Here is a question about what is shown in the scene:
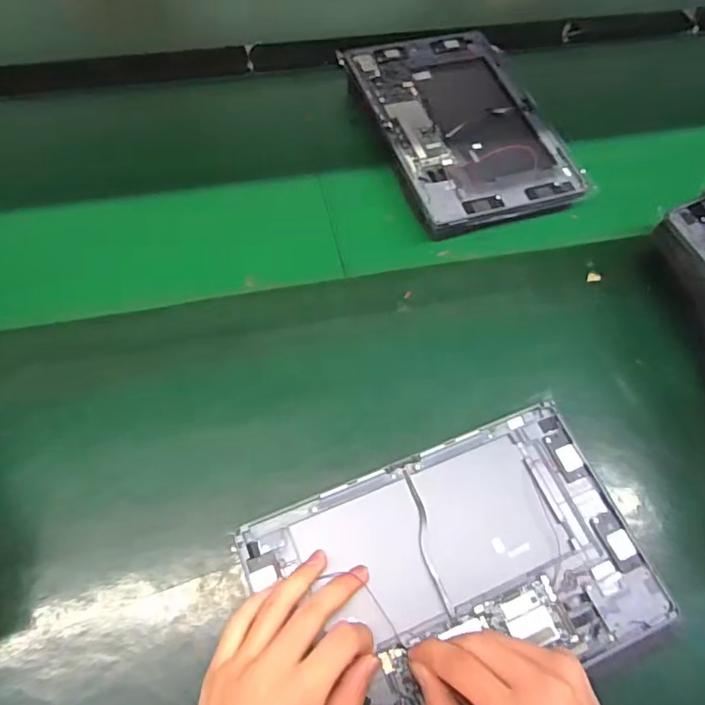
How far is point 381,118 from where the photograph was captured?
1.800 feet

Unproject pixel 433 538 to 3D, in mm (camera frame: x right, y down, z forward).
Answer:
(56, 130, 366)

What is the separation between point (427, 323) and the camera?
48.1 centimetres

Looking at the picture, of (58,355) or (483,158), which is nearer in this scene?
(58,355)

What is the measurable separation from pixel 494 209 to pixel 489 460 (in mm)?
244

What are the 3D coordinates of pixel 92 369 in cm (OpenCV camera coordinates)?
(-20.3, 1.4, 41.5)

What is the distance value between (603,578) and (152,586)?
12.14 inches

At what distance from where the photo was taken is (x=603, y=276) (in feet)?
1.658

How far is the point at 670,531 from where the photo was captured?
399 mm

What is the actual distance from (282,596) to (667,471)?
1.025 feet

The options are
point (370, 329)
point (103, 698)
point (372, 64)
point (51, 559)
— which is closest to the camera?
point (103, 698)

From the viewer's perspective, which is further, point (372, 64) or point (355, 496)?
point (372, 64)

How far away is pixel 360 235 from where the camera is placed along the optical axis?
0.517m

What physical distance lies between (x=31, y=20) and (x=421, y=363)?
1.088m

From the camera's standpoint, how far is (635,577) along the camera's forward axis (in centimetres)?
35.8

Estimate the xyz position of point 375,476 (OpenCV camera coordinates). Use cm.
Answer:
(1.6, 8.9, 37.7)

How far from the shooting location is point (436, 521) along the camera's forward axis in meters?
0.371

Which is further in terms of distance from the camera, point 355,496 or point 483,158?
point 483,158

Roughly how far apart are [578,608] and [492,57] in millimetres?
558

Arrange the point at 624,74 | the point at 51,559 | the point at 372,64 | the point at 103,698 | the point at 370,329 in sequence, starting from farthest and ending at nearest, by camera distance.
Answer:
1. the point at 624,74
2. the point at 372,64
3. the point at 370,329
4. the point at 51,559
5. the point at 103,698

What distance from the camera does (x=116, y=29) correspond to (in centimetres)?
118.1

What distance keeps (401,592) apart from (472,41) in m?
0.587

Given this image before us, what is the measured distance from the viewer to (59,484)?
1.283 ft
